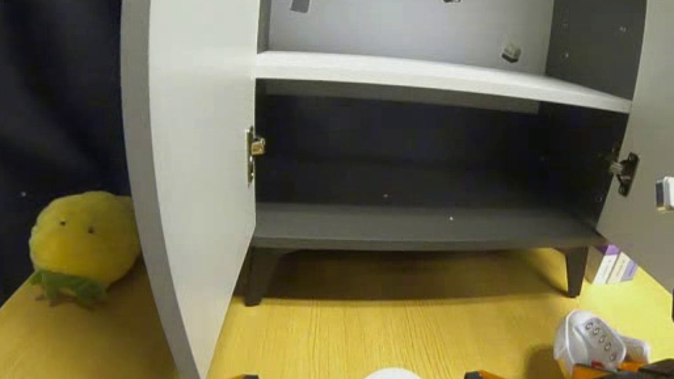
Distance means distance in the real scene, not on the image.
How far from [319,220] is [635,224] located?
38.2 centimetres

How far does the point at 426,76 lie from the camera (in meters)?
0.401

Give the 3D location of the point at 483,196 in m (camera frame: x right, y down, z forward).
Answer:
(0.212, 0.011, 0.581)

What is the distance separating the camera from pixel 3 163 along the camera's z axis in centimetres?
71.1

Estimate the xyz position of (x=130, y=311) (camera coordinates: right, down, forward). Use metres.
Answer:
(-0.262, 0.175, 0.464)

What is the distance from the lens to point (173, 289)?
219 millimetres

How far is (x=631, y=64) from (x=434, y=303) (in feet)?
1.446

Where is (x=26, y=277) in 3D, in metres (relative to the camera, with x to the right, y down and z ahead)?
(-0.764, 0.246, 0.801)

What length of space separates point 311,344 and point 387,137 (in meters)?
0.407

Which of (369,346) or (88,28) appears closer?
(369,346)

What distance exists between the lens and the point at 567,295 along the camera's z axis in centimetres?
53.7

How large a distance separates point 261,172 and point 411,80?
300mm

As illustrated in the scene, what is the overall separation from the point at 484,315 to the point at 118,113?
765 millimetres

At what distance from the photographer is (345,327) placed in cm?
47.8

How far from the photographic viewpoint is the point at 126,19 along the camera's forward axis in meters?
0.157

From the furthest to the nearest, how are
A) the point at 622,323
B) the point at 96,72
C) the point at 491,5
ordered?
the point at 96,72
the point at 491,5
the point at 622,323

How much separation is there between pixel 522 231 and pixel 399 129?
0.299 meters

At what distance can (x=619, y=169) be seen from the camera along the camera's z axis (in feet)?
1.412

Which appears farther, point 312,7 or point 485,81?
point 312,7

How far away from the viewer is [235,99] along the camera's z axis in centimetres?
33.7

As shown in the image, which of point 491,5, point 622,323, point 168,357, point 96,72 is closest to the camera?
point 168,357

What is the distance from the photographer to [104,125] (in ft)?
2.471

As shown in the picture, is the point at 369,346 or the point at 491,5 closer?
the point at 369,346
